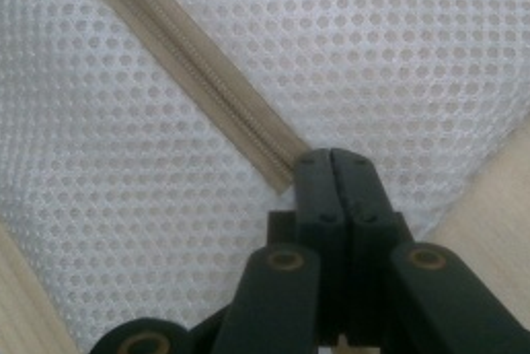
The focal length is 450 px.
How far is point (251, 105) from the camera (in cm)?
11.6
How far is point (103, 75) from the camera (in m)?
0.116
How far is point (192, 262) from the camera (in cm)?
10.4
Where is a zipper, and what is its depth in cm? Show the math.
Pixel: (171, 44)
Edges: (155, 55), (191, 22)
Apparent span = √((191 − 155)² + (55 − 22)²) = 49 px
Actual span ≈ 1.3 cm
Distance = focal length × actual span ÷ apparent span = 450 × 1.3 ÷ 49 = 11.9 cm
